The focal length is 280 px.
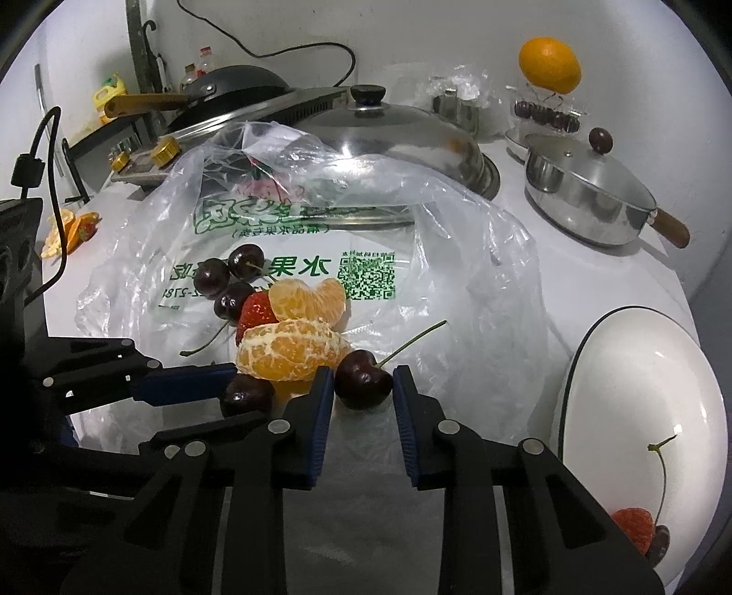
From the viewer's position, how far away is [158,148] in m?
0.239

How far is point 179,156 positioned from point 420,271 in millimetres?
307

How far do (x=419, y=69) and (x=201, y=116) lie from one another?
42.1 cm

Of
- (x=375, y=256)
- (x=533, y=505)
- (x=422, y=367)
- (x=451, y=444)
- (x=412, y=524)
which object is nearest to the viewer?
(x=533, y=505)

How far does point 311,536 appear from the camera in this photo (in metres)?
0.090

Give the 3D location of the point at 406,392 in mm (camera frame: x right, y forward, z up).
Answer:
(16, 98, -35)

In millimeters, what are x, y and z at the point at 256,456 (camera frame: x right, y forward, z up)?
(-28, 64, -43)

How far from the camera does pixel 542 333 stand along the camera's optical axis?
4.05 inches

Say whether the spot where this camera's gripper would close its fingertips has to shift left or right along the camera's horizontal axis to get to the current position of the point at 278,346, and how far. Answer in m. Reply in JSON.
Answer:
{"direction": "left", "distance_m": 0.039}

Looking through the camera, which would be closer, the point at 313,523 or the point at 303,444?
the point at 303,444

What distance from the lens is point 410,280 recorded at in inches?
7.35

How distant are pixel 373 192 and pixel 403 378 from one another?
125 millimetres

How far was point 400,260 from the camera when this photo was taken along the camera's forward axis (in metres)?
0.205

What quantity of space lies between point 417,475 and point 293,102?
0.471 metres

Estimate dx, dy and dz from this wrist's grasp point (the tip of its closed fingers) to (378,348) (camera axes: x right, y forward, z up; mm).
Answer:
(8, 26, 9)

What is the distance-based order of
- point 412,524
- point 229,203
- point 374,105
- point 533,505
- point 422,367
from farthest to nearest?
point 374,105 > point 229,203 > point 422,367 > point 412,524 > point 533,505

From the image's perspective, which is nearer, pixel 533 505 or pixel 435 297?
pixel 533 505

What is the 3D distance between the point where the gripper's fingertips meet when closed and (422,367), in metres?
0.029

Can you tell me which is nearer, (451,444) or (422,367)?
(451,444)

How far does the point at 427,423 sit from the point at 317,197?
19.0 centimetres

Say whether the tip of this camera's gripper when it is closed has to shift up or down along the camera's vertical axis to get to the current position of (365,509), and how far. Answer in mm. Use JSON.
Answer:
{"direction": "down", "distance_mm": 56}

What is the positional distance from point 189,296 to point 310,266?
10.3 centimetres

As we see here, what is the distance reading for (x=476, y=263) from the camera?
13.6 cm

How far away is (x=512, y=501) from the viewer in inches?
2.19

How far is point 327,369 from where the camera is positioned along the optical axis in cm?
11.7

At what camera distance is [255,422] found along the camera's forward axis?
103mm

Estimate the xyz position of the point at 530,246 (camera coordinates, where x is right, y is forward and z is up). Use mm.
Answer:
(91, 132, 28)
